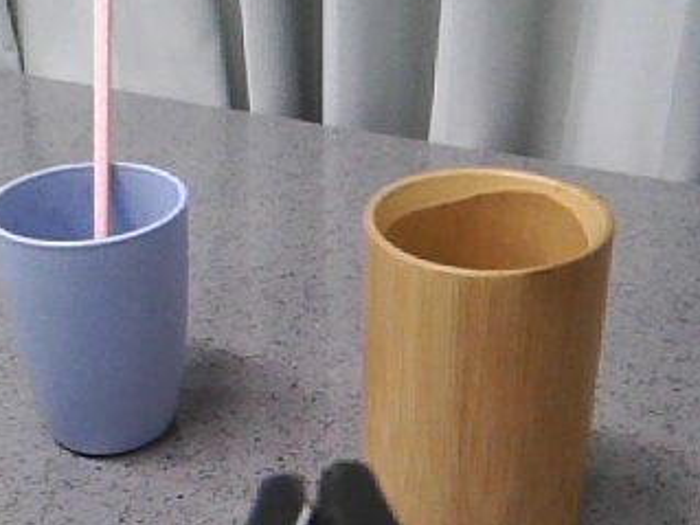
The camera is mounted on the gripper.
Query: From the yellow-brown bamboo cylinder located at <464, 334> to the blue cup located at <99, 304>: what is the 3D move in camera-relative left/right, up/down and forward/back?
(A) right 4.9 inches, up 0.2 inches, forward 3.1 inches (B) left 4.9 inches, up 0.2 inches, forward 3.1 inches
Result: (B) left 4.9 inches, up 0.2 inches, forward 3.1 inches
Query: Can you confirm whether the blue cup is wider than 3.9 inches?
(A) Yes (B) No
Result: (B) No
